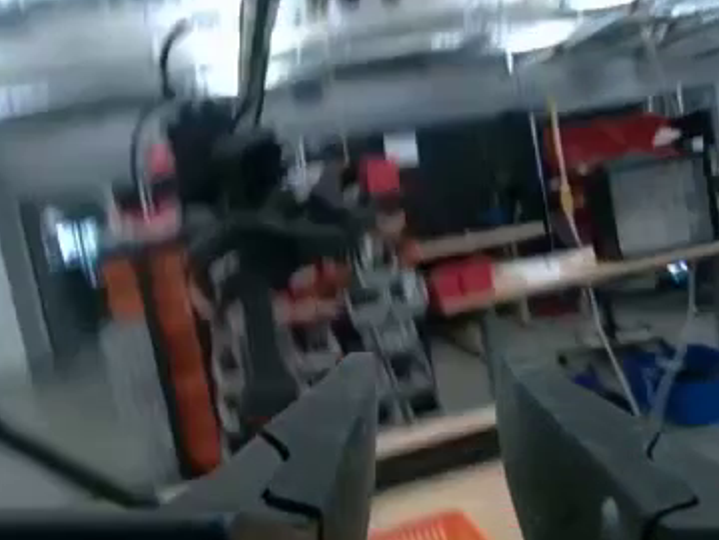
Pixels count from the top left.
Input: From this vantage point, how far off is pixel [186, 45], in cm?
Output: It's roughly 393.1 centimeters from the lens.
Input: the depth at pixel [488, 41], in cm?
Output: About 444.3 centimeters from the camera.
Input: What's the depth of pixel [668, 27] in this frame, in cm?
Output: Roughly 465.5 centimeters.
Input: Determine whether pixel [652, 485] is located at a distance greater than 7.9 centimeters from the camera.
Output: No.
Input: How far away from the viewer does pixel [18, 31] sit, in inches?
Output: 149.9 inches, roughly.
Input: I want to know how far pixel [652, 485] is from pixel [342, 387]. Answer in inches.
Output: About 1.6 inches apart.
